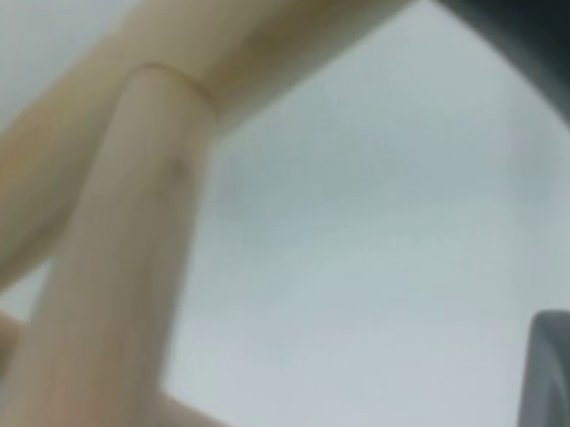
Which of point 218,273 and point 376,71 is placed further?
point 218,273

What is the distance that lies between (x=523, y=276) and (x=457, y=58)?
78 millimetres

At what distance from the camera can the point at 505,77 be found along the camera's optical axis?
0.275 m

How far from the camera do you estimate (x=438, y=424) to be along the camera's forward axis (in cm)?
34.3

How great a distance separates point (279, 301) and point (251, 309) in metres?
0.013

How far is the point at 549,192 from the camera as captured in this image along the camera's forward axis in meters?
0.285

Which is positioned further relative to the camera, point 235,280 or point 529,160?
point 235,280

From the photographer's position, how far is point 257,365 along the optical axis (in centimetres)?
36.5

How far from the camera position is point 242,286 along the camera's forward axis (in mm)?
350

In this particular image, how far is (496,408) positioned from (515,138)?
0.105m

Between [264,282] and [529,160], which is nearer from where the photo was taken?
[529,160]

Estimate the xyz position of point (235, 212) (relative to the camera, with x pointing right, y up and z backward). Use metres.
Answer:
(-0.018, 0.000, -0.332)

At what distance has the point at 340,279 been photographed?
1.090 ft

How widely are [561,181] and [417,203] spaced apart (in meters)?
0.048

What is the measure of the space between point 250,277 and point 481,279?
0.090m

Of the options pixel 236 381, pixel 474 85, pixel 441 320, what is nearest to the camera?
pixel 474 85

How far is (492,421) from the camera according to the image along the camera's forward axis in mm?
332

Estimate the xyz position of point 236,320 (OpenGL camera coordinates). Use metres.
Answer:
(-0.019, -0.043, -0.358)

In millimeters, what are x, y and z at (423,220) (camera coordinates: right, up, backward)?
(48, -2, -307)

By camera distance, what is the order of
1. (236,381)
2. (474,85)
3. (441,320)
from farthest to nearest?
(236,381), (441,320), (474,85)

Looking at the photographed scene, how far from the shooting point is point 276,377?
0.365 m

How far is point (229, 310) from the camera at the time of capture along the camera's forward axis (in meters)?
0.357

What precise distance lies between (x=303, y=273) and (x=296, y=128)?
0.060 meters
